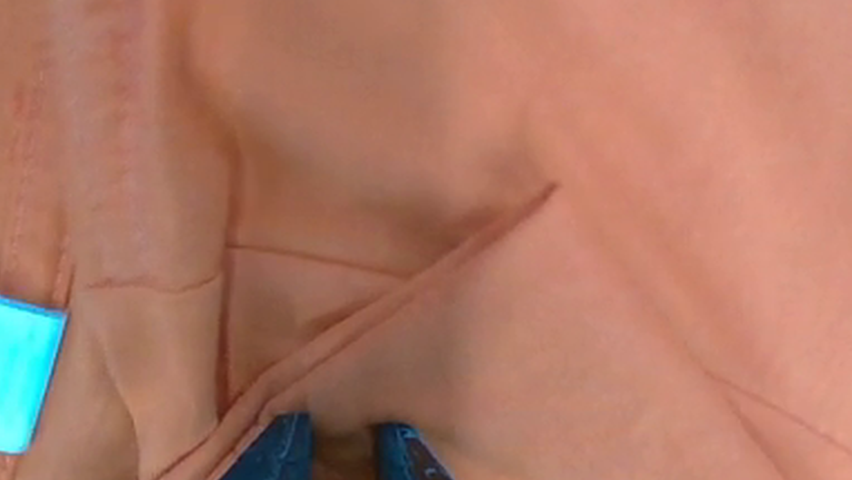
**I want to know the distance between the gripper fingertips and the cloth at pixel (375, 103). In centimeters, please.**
5.7 cm

